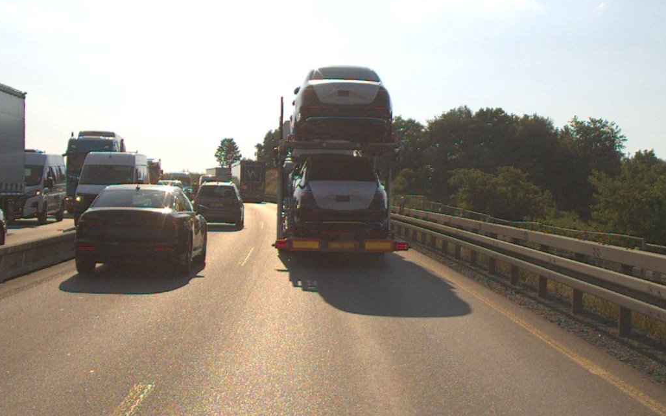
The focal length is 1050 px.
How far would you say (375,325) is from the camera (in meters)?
11.6

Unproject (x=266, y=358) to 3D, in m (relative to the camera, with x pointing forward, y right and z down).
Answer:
(9.43, -0.59, 1.28)

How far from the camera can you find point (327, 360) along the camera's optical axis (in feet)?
30.5

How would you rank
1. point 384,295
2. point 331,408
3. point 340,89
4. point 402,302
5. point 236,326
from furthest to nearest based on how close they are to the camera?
1. point 340,89
2. point 384,295
3. point 402,302
4. point 236,326
5. point 331,408

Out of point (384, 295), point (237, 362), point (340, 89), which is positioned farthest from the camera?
point (340, 89)

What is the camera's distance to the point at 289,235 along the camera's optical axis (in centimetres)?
2039

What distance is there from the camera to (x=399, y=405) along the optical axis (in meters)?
7.36

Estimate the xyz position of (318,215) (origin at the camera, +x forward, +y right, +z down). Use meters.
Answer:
(19.36, -0.27, 0.13)

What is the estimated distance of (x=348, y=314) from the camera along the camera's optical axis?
12.6 m

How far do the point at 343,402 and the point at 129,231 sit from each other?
30.3 ft

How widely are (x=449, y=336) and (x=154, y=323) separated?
10.8ft

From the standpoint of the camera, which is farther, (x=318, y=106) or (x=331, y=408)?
(x=318, y=106)

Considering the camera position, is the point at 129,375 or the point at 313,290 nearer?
the point at 129,375

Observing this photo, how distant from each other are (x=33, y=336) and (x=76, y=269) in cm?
625

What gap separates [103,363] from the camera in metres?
8.92

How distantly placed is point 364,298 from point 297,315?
2247 mm

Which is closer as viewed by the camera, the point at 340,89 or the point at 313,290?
the point at 313,290

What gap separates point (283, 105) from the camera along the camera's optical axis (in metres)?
26.3

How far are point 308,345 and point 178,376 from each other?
6.43ft

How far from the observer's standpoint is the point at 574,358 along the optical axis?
9539 mm

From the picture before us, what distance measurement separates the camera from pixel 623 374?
8677 millimetres

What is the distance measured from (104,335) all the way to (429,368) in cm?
359

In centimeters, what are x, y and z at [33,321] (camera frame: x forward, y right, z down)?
(1149, -326, 117)
